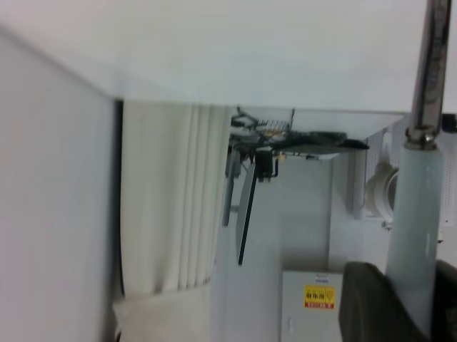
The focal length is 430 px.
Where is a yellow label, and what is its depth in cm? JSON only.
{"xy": [319, 296], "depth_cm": 239.5}
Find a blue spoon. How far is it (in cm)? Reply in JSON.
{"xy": [418, 235], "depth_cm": 11.3}
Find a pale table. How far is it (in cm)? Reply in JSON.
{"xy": [250, 50], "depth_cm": 42.0}
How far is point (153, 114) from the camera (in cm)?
68.6
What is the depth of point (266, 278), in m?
2.465
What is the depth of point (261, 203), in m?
2.499
